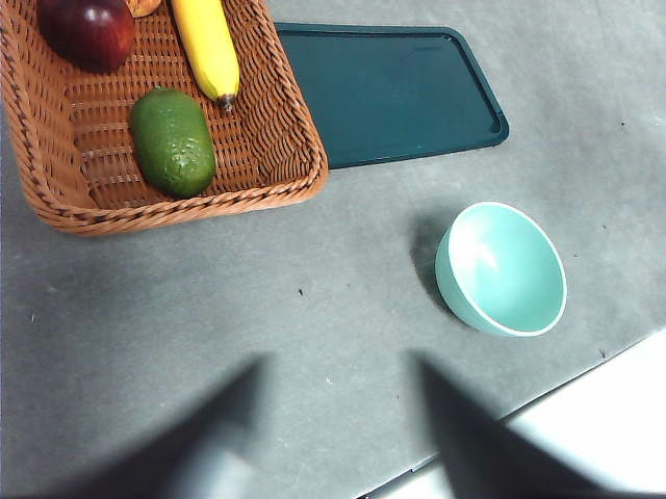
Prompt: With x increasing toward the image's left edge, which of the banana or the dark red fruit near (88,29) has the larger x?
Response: the dark red fruit

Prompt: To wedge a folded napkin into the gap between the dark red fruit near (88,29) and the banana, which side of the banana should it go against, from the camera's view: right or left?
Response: left

